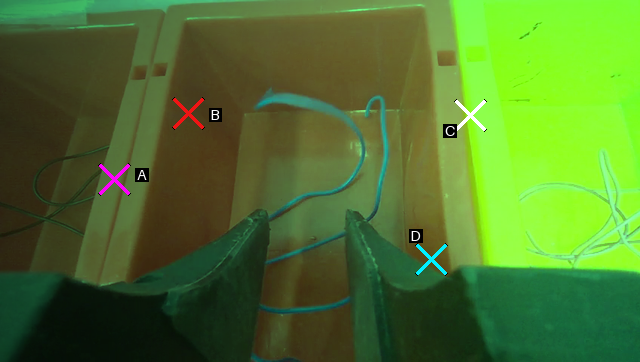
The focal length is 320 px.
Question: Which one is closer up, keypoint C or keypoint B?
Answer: keypoint C

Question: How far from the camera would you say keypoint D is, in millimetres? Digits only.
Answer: 117

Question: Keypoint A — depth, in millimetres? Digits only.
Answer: 118

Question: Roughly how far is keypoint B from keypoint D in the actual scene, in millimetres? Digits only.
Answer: 118

